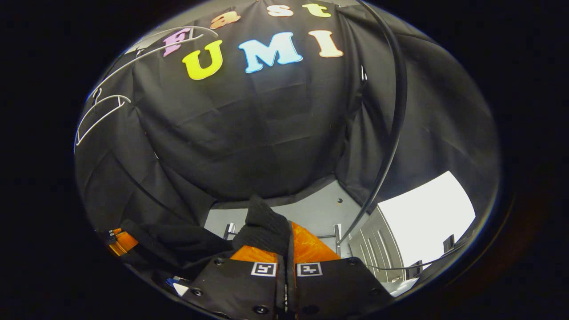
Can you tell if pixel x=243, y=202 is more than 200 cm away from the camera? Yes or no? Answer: No.
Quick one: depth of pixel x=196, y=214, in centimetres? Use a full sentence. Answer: The distance between the lens and pixel x=196, y=214 is 107.0 cm.
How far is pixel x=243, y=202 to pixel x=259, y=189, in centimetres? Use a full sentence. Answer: A straight line from pixel x=243, y=202 to pixel x=259, y=189 would be 25.1 cm long.
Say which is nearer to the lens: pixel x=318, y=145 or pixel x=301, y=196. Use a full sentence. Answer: Of pixel x=318, y=145 and pixel x=301, y=196, the shallower in depth is pixel x=318, y=145.
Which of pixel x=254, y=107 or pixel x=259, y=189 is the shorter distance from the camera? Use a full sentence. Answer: Between pixel x=259, y=189 and pixel x=254, y=107, the nearer to the camera turns out to be pixel x=254, y=107.
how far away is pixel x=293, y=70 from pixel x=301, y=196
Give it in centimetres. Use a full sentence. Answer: The segment joining pixel x=301, y=196 and pixel x=293, y=70 has a length of 108.3 cm.
